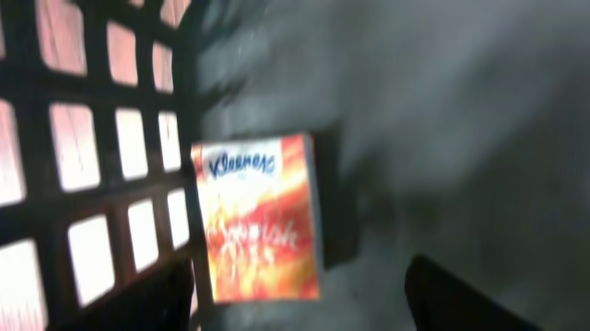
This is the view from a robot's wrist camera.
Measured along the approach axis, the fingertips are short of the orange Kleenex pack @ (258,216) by 33mm.
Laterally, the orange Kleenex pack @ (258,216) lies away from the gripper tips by 15mm to the left.
